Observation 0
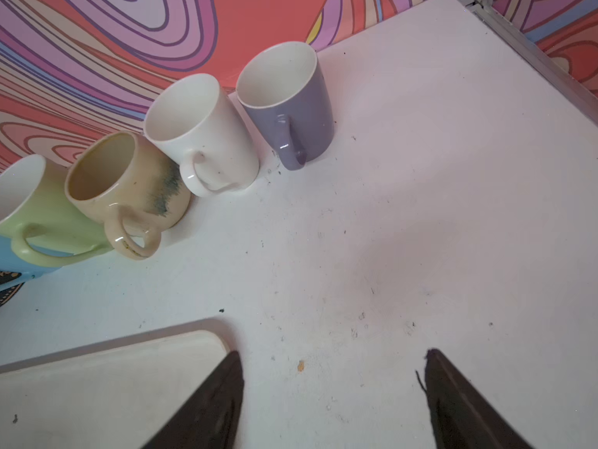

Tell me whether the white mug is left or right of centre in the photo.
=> left
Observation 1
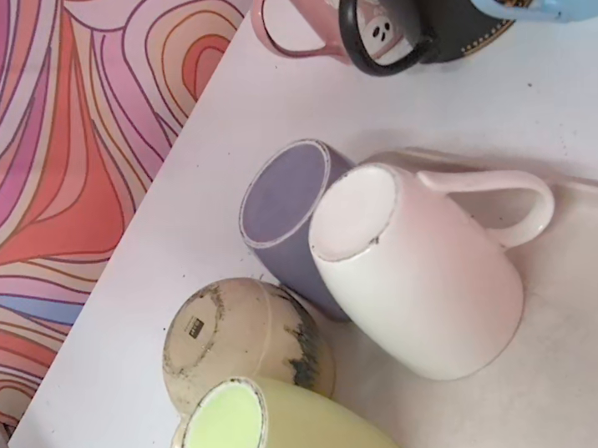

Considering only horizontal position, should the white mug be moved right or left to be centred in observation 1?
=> left
